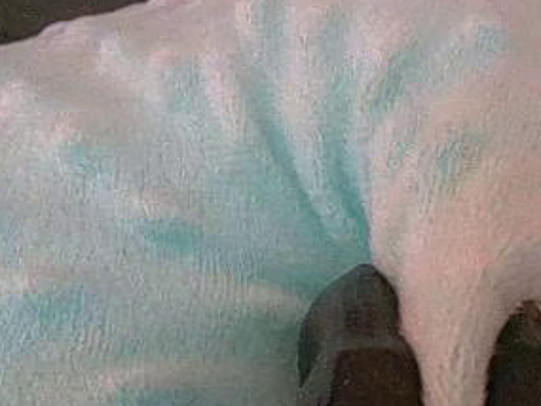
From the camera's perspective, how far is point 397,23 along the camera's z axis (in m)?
0.116

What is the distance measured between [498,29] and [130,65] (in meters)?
0.062

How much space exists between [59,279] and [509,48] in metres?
0.068

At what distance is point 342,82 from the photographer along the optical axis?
4.42 inches

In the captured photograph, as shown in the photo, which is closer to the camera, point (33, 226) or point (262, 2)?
point (33, 226)

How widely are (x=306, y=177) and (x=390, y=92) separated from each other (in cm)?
1.8

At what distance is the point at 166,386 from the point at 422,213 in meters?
0.037

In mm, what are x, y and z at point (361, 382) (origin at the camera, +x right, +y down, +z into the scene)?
(8, 16, 68)

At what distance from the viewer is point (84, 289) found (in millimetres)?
100

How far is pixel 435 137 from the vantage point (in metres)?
0.094

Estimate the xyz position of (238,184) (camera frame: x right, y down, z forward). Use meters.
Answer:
(-0.004, -0.003, 0.114)

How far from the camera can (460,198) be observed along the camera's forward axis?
0.085m

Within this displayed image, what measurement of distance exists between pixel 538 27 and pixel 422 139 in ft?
0.117

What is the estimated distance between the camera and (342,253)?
112 millimetres

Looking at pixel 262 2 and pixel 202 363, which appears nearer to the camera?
pixel 202 363

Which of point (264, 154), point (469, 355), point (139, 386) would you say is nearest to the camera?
point (469, 355)

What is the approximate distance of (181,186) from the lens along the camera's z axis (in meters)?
0.113

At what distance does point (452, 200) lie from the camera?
85 millimetres

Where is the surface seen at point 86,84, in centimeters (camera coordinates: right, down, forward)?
(-3.0, -2.0, 13.4)

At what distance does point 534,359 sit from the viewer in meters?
0.069

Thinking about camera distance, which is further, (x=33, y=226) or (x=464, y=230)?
(x=33, y=226)

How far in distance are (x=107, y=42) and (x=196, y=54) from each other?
23 mm

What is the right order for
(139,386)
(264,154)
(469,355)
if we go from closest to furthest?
(469,355)
(139,386)
(264,154)
